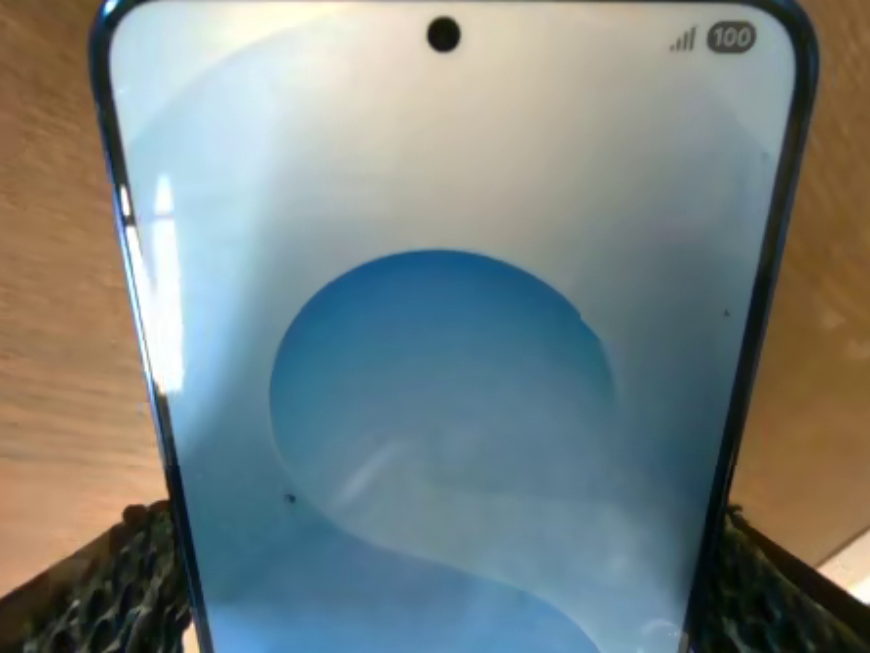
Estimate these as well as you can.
> Going by the picture from the wrist, should the gripper shift up or shift down to point at the phone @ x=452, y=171? Format: JSON
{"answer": "up"}
> I'd like the distance from the camera to the phone. (in millimetres) Format: JSON
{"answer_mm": 72}
